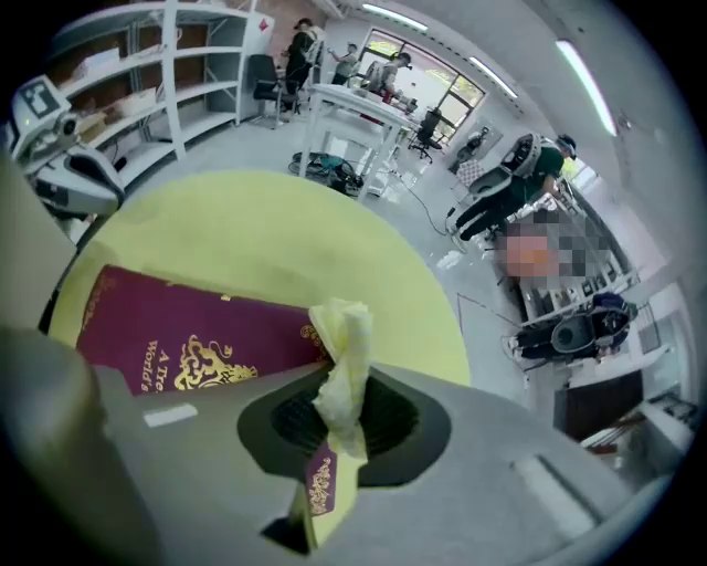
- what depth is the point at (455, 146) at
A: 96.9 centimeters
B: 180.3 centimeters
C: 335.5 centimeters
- C
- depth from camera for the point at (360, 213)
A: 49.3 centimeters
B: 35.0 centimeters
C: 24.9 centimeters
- C
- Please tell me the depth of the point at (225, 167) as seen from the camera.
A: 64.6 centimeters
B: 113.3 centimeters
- B
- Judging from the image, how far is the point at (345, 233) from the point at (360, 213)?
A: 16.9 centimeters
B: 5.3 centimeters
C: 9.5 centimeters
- B
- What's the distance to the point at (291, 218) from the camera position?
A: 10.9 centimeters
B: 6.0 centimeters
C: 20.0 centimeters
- C
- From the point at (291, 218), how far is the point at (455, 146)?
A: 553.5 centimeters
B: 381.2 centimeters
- A
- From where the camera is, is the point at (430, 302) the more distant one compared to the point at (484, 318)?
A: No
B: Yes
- A
